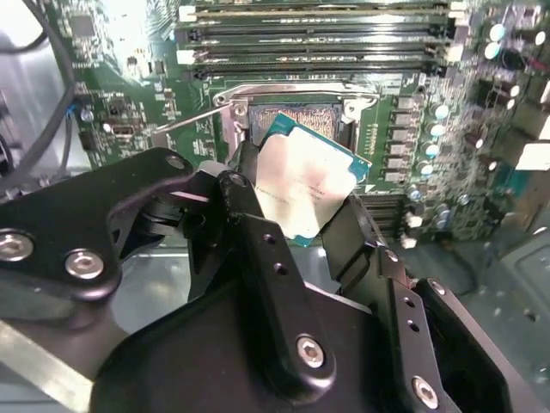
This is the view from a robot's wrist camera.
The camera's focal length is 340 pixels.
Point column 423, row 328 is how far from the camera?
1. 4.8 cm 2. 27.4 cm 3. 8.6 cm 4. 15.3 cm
3.
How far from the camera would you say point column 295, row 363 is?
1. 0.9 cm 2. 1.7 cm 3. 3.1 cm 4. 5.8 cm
4.
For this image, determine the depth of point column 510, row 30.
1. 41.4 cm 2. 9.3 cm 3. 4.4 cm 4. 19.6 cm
4.
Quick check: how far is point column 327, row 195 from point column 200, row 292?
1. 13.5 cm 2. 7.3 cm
2.
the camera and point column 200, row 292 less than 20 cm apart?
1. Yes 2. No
1.
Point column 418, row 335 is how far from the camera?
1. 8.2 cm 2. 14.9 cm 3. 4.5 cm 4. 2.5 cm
1.
